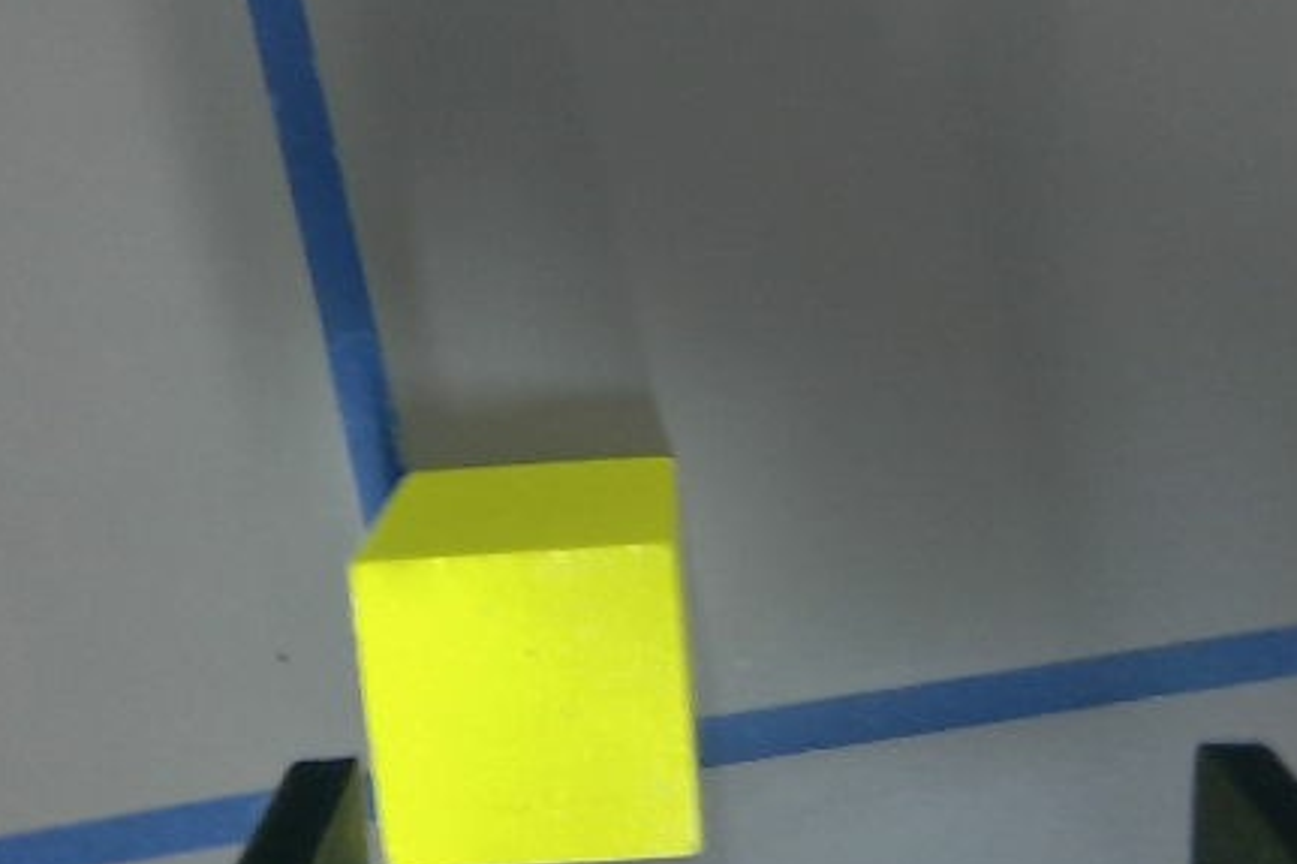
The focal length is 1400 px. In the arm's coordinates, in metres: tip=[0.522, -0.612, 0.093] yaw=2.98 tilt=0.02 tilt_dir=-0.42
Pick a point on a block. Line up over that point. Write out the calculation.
Block: at (513, 588)
Spot straight below the gripper: (747, 537)
Error right in the image: about -0.037 m
Error up in the image: about 0.007 m (as if seen from straight overhead; perspective puts the point's pixel below the landing spot)
Image right, in the arm's axes = (cos(yaw), sin(yaw)) = (cos(2.98), sin(2.98)) = (-0.987, 0.161)
Image up, in the arm's axes = (-sin(yaw), cos(yaw)) = (-0.161, -0.987)
Move = error right * image right + error up * image up = -0.037 * (-0.987, 0.161) + 0.007 * (-0.161, -0.987) = (0.035, -0.013) m
Goal = tip + move = (0.522, -0.612) + (0.035, -0.013) = (0.557, -0.625) m
Length of the move = sqrt(0.035^2 + (-0.013)^2) = 0.037 m
Lined up before moving (within 0.02 m)? 0.037 >= 0.02, so no
